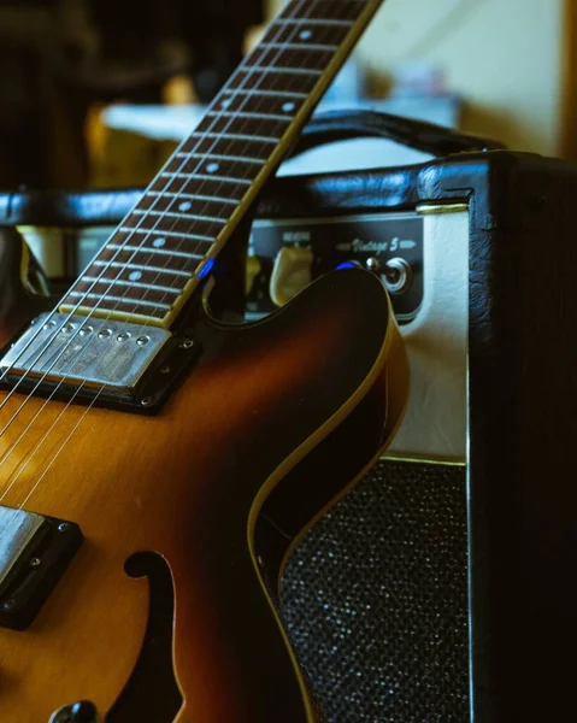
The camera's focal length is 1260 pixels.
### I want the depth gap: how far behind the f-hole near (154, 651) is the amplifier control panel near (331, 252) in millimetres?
138 mm

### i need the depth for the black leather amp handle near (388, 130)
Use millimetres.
750 mm

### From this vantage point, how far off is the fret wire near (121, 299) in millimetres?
694 mm

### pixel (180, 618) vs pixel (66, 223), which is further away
pixel (66, 223)

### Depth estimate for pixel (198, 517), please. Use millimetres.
600 mm

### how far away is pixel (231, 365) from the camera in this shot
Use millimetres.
653 mm

